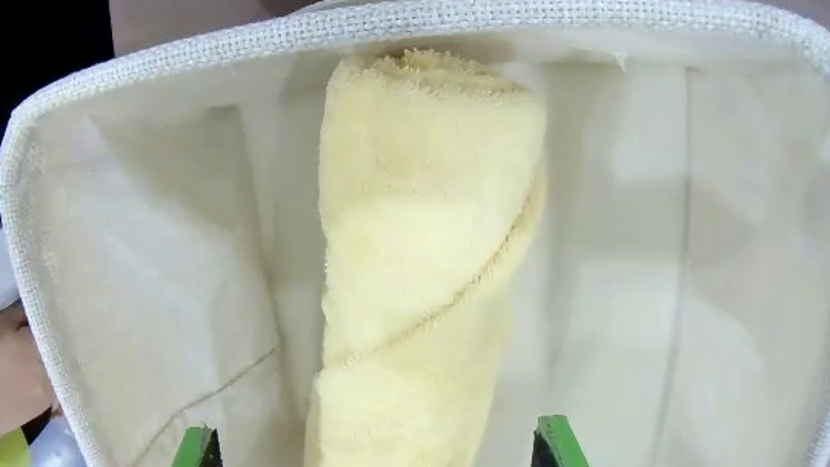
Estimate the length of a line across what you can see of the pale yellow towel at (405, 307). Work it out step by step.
Physical size ≈ 6.7 cm
Edges: (322, 300), (510, 317)
Apparent size = √((510 - 322)² + (317 - 300)²) = 189 px
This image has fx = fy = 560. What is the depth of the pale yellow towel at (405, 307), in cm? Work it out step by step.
Depth = focal length × physical size / apparent size = 560 × 6.7 / 189 = 19.9 cm
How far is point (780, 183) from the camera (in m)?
0.130
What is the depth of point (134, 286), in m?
0.183
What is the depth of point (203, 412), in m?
0.224
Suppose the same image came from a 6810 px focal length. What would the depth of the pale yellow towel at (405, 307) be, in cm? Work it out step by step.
Depth = focal length × physical size / apparent size = 6810 × 6.7 / 189 = 241.4 cm
